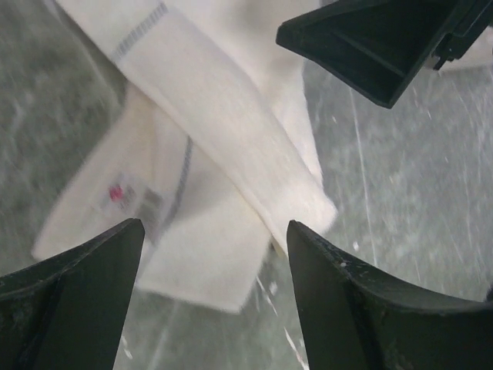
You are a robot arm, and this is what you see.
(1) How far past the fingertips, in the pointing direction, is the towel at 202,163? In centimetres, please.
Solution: Roughly 8.7 cm.
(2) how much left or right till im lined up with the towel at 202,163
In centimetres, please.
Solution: 1.3 cm to the left.
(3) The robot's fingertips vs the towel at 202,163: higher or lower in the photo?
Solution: Lower.
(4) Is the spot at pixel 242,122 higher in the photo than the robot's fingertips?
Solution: Yes.
